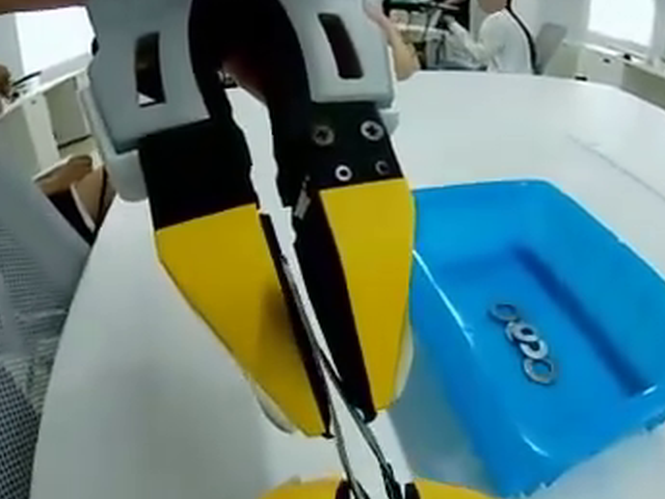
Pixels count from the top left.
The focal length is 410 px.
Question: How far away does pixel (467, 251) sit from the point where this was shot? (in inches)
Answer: about 10.1 inches

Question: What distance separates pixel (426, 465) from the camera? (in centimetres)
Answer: about 14.9 centimetres

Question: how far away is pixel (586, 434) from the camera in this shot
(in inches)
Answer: about 3.9 inches

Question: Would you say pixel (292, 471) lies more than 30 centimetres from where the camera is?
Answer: no

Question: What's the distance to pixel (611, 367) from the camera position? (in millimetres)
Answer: about 174 millimetres

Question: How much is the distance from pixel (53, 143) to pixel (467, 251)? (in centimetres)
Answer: about 382.4 centimetres

